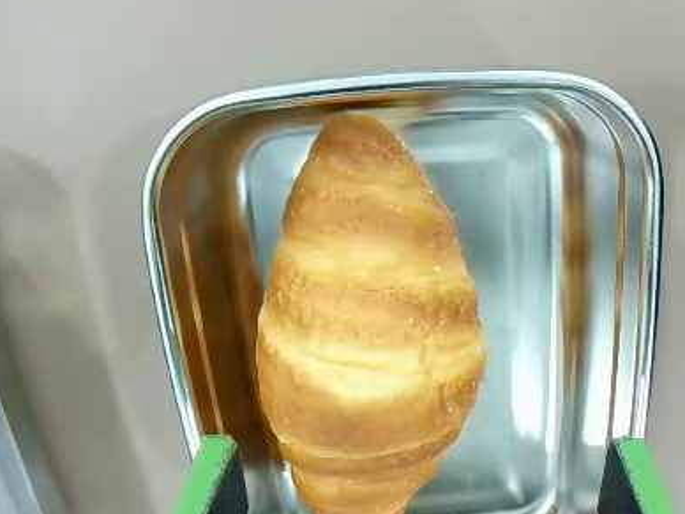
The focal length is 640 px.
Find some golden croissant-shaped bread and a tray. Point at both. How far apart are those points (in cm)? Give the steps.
Golden croissant-shaped bread: pixel (369, 327), depth: about 16.6 cm
Tray: pixel (542, 159), depth: about 19.6 cm
Difference in the image plane: about 7.2 cm
Depth difference = 19.6 - 16.6 = 3.0 cm
Straight-line distance = sqrt(difference in the image plane^2 + depth difference^2) = sqrt(7.2^2 + 3.0^2) = 7.8 cm
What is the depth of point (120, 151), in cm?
19.4
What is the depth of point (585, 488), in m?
0.212
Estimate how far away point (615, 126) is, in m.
0.153
